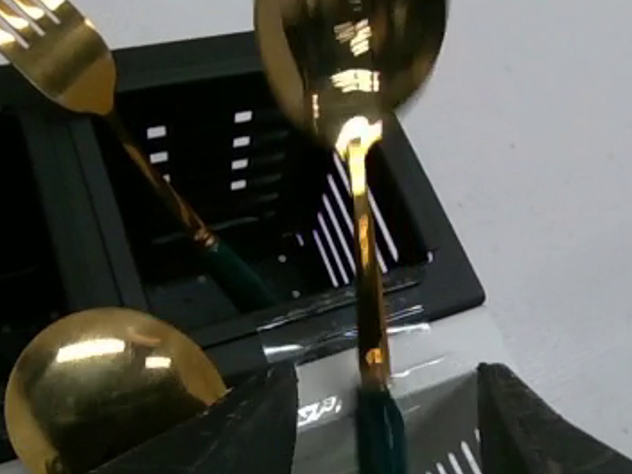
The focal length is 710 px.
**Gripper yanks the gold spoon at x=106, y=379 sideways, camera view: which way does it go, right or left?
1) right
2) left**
1

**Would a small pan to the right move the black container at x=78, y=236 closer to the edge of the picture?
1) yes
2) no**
1

